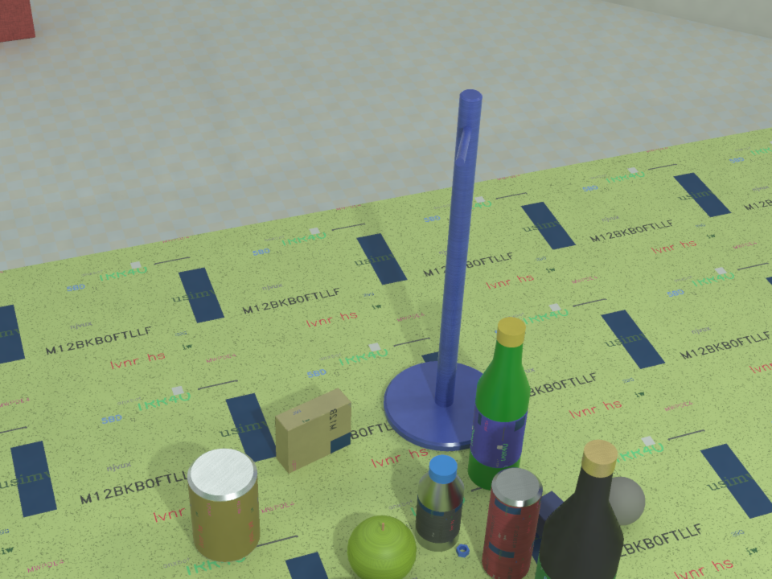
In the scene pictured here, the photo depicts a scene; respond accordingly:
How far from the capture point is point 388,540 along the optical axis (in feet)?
4.402

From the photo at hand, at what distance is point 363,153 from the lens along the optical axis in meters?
3.685

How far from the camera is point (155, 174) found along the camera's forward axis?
357.3 cm

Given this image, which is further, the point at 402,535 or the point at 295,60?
the point at 295,60

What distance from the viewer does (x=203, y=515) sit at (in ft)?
4.418

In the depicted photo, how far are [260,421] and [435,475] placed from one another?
29.4 centimetres

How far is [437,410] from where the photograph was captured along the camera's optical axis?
5.136ft

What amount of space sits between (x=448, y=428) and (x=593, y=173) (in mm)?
623

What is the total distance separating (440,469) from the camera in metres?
1.358

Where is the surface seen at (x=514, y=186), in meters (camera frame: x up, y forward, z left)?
(0.158, 1.958, -0.197)

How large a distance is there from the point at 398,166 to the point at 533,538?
237.0 cm

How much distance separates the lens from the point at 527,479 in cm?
132.5

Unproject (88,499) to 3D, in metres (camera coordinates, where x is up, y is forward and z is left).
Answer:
(-0.240, 1.457, 0.341)

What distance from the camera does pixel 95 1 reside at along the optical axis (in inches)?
170.78

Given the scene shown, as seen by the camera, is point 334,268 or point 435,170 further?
point 435,170

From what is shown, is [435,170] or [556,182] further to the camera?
[435,170]

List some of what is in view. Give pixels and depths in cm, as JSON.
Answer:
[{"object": "bottle", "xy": [439, 505], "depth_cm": 136.6}]

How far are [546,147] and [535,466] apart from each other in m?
2.328
